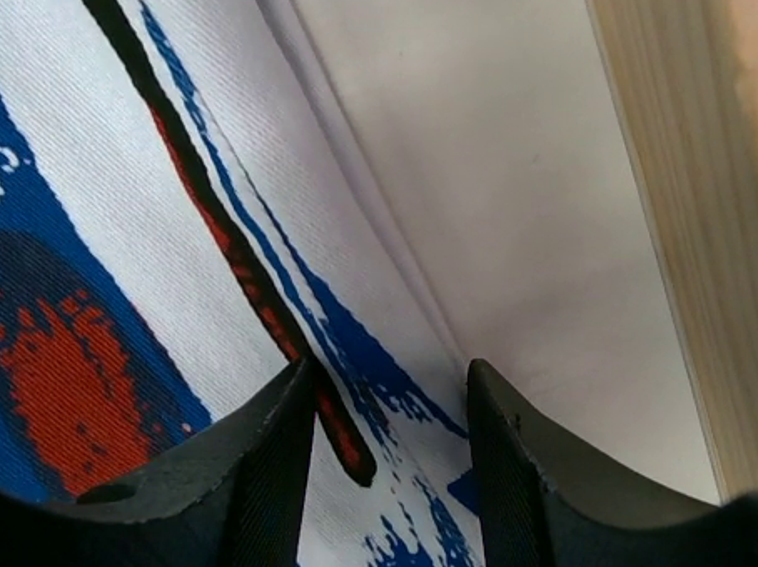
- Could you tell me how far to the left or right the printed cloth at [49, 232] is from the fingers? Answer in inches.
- Probably 2.9 in to the left.
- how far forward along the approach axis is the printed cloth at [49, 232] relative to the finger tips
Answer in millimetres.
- Roughly 19 mm.
